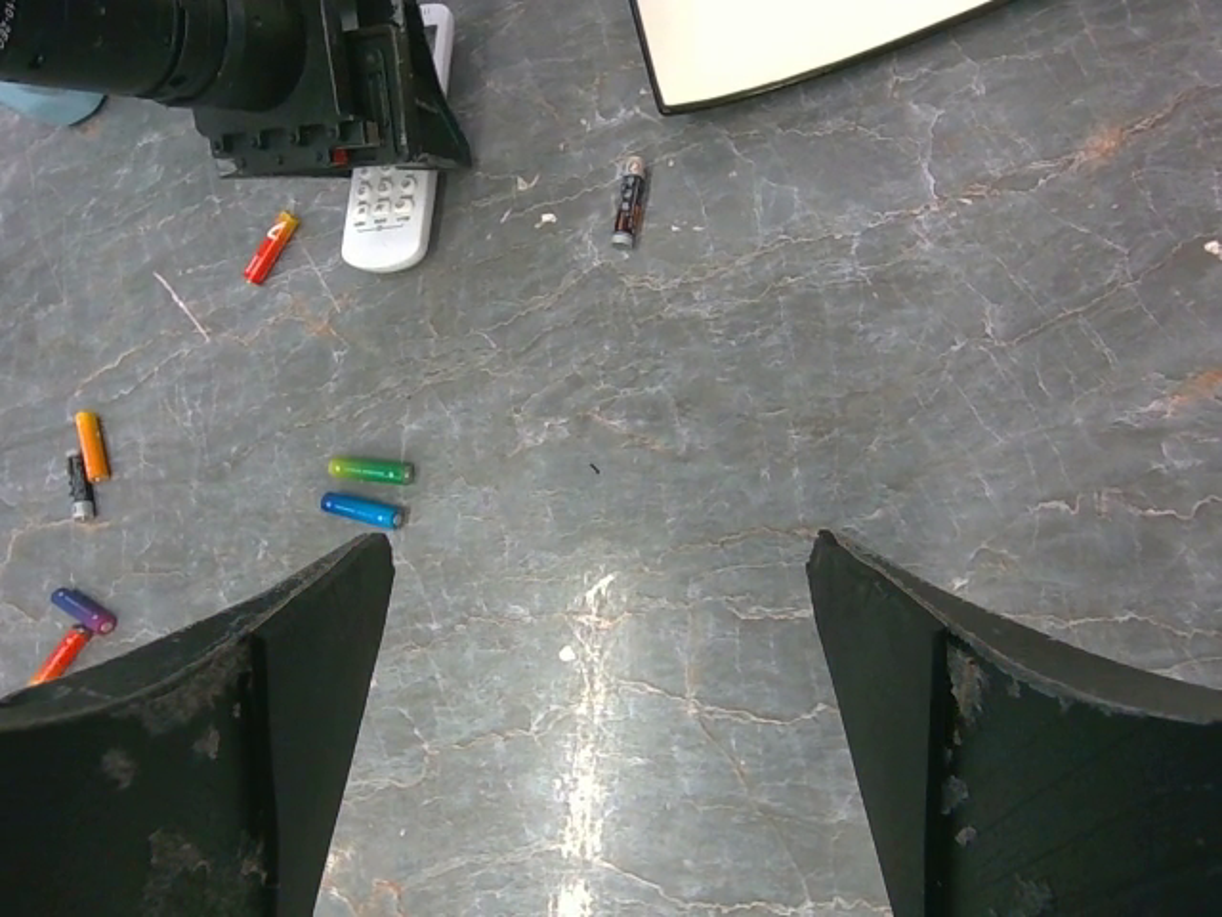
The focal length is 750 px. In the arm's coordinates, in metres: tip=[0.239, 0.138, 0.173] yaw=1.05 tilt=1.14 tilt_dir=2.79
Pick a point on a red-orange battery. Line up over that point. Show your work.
Red-orange battery: pixel (287, 224)
Where the gripper would land: (738, 588)
Offset right in the image ≈ -0.231 m
Offset up in the image ≈ 0.200 m
Image right, in the arm's axes = (cos(yaw), sin(yaw)) = (cos(1.05), sin(1.05)) = (0.498, 0.867)
Image up, in the arm's axes = (-sin(yaw), cos(yaw)) = (-0.867, 0.498)
Move = offset right × image right + offset up × image up = -0.231 × (0.498, 0.867) + 0.200 × (-0.867, 0.498) = (-0.288, -0.101) m
Target = tip + move = (0.239, 0.138) + (-0.288, -0.101) = (-0.049, 0.037) m
Distance to move = √((-0.288)² + (-0.101)²) = 0.305 m
Lined up to begin with (within 0.02 m)? 0.305 ≥ 0.02, so no
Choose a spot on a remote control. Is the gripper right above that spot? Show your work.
Remote control: pixel (388, 224)
Where the gripper would land: (738, 588)
Offset right in the image ≈ -0.156 m
Offset up in the image ≈ 0.178 m
Image right, in the arm's axes = (cos(yaw), sin(yaw)) = (cos(1.05), sin(1.05)) = (0.498, 0.867)
Image up, in the arm's axes = (-sin(yaw), cos(yaw)) = (-0.867, 0.498)
Move = offset right × image right + offset up × image up = -0.156 × (0.498, 0.867) + 0.178 × (-0.867, 0.498) = (-0.232, -0.047) m
Target = tip + move = (0.239, 0.138) + (-0.232, -0.047) = (0.007, 0.091) m
Distance to move = √((-0.232)² + (-0.047)²) = 0.237 m
Lined up (within 0.02 m)? 0.237 ≥ 0.02, so no
